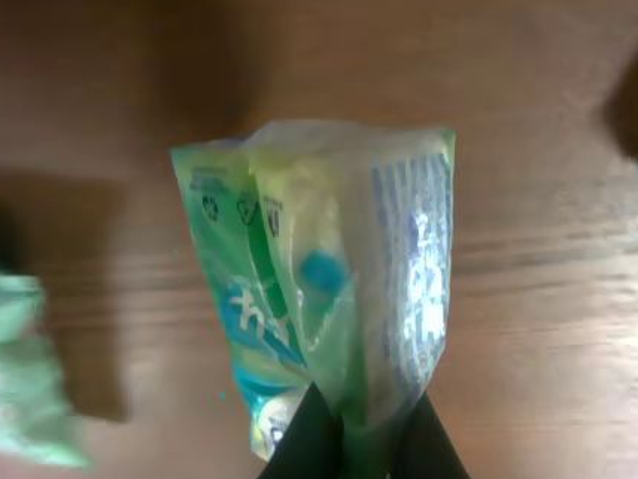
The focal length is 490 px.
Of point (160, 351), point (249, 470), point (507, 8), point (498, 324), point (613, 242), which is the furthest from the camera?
point (249, 470)

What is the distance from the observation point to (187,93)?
0.548 ft

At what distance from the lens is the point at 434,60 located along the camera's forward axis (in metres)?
0.14

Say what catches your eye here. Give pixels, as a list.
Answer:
- green pouch [331,285]

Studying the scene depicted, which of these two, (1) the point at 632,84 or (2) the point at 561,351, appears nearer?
(1) the point at 632,84

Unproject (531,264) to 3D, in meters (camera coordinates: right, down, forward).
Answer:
(0.077, 0.009, 0.170)

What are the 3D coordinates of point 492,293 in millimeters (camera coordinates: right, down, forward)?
(66, 20, 178)

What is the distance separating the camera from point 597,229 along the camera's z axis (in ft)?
0.52

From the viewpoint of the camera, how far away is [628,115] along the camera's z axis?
14.0 centimetres

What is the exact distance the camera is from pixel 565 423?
0.20 metres

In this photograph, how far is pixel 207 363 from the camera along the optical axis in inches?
8.85

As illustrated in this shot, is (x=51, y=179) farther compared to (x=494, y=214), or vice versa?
(x=51, y=179)

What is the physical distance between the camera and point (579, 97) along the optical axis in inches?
5.54

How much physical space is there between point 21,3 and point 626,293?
23.1cm

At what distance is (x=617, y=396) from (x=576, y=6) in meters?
0.15

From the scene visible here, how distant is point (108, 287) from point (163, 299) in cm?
2.5

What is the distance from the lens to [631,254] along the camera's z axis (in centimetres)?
16.0

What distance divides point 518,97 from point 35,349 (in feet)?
0.72
